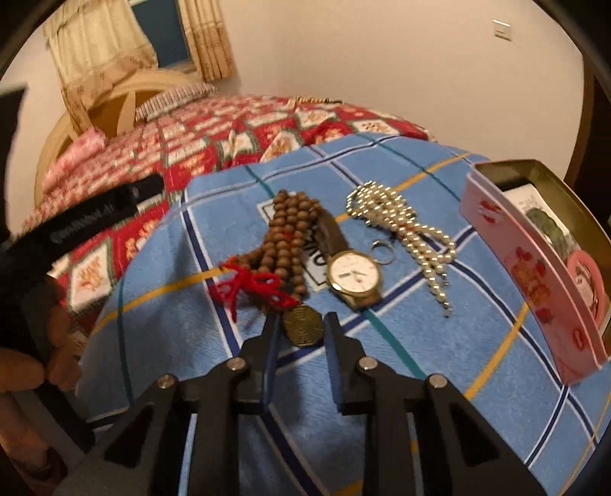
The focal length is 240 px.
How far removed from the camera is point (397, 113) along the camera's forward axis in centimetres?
112.8

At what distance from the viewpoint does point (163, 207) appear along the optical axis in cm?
25.7

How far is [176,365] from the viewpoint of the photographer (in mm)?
116

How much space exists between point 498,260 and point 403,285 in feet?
0.312

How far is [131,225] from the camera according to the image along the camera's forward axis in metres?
0.244

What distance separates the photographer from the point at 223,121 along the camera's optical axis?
0.536 metres

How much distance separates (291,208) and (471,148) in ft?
4.263

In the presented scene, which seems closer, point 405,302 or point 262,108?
point 405,302

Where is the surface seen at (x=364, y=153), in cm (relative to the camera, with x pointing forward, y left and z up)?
(24.0, -7.6, 12.2)

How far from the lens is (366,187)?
19.2 centimetres

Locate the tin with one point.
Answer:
[535, 267]

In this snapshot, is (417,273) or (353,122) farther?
(353,122)

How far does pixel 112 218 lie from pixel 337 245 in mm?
134

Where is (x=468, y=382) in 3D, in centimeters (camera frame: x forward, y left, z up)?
(9.1, -9.4, -6.7)

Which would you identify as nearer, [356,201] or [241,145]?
[356,201]

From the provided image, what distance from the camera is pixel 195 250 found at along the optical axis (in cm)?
16.7

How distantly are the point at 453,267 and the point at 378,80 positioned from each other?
1.483 m

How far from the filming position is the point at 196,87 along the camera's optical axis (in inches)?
49.99
